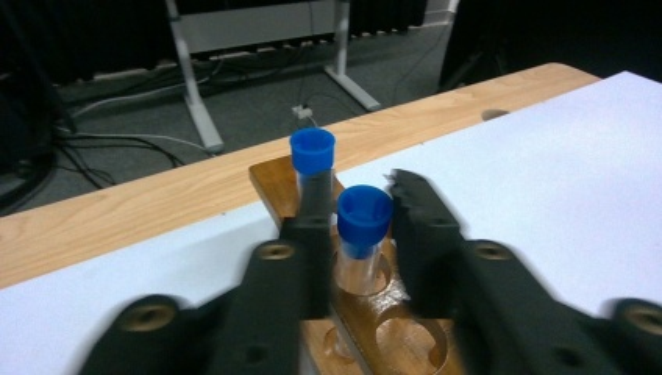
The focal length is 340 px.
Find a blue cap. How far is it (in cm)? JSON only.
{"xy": [311, 141], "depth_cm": 11.4}
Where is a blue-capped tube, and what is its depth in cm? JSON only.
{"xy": [364, 202], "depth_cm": 9.3}
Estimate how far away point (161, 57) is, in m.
1.84
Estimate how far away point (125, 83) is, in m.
1.74
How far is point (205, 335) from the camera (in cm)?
6.1
